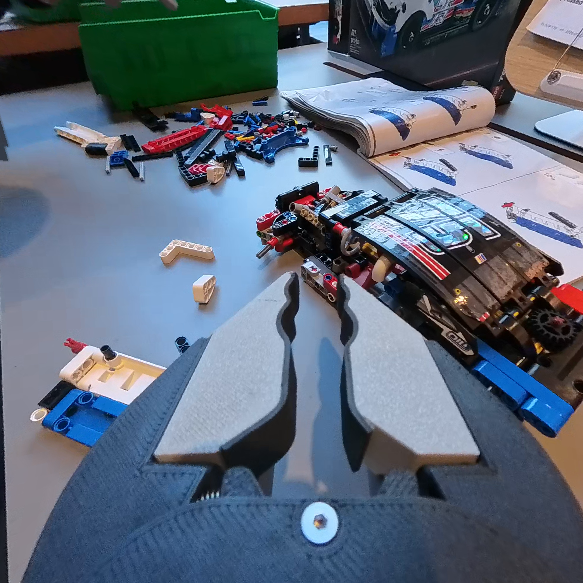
Figure out whether the spot at pixel (180, 427) or the spot at pixel (85, 169) is nearer the camera. The spot at pixel (180, 427).
What's the z-distance of the spot at pixel (478, 146) from the camera? Measure in millimetres. About 380 mm.
Quick one: depth of the spot at pixel (240, 396)? Measure in millimetres. About 76 mm.
